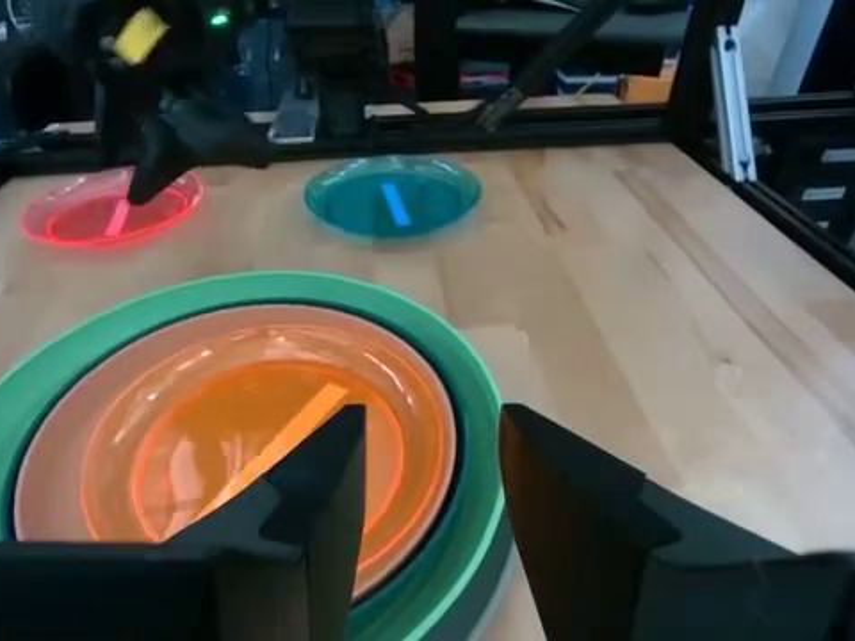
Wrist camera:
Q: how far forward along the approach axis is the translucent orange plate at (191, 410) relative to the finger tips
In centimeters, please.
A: 15.8 centimeters
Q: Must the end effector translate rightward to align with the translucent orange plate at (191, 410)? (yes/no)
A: No
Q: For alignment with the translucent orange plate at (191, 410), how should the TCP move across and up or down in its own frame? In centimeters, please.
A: 10.3 centimeters to the left, then 8.1 centimeters down
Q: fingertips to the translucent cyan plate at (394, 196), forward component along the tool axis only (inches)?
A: 16.8 inches
